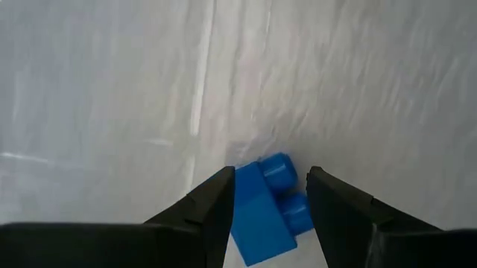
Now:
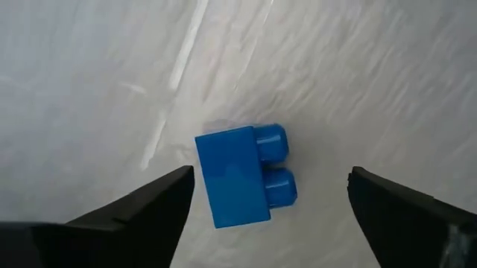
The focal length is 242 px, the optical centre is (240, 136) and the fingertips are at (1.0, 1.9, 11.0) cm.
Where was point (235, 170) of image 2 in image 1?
[251, 205]
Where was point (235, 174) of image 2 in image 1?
[252, 208]
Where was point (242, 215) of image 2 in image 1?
[269, 248]
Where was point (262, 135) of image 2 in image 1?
[269, 165]
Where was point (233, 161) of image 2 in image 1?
[250, 196]
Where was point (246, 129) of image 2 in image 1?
[252, 165]
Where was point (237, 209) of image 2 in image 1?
[261, 243]
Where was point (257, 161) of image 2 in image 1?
[269, 193]
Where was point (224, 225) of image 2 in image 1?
[254, 262]
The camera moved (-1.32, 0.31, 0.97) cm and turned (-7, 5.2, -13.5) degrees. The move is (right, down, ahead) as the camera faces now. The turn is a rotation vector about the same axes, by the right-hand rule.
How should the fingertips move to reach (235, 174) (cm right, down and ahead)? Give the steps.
Match in image 1: (252, 208)
Lens distortion: small
Corrected for the turn = (252, 208) rotated by (7, -5.2, 13.5) degrees = (217, 175)
Shift in x = 217 - 235 = -18 px
Pixels from centre = 217 - 240 = -23 px
Depth = (focal length * move right - pixels from centre * move ahead) / shift = (242 * (-1.32) - (-23) * 0.97) / (-18) = (-319.44 - (-22.31)) / (-18) = -297.13 / (-18) = 16.5 cm
Right of the camera = (x - centre x) * depth / focal length = (235 - 240) * 16.5 / 242 = -0.3 cm
Down from the camera = (y - centre y) * depth / focal length = (174 - 136) * 16.5 / 242 = 2.6 cm
Offset = (right, down, depth) - fingertips = (-0.3, 2.6, 16.5) - (1.0, 1.9, 11.0) = (-1.3, 0.7, 5.5) cm
Between the fingers? no
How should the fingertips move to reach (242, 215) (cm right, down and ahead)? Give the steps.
Match in image 1: (269, 248)
Lens distortion: small
Corrected for the turn = (269, 248) rotated by (7, -5.2, 13.5) degrees = (224, 215)
Shift in x = 224 - 242 = -18 px
Pixels from centre = 224 - 240 = -16 px
Depth = (focal length * move right - pixels from centre * move ahead) / shift = (242 * (-1.32) - (-16) * 0.97) / (-18) = (-319.44 - (-15.52)) / (-18) = -303.92 / (-18) = 16.9 cm
Right of the camera = (x - centre x) * depth / focal length = (242 - 240) * 16.9 / 242 = 0.1 cm
Down from the camera = (y - centre y) * depth / focal length = (215 - 136) * 16.9 / 242 = 5.5 cm
Offset = (right, down, depth) - fingertips = (0.1, 5.5, 16.9) - (1.0, 1.9, 11.0) = (-0.9, 3.6, 5.9) cm
Between the fingers? no
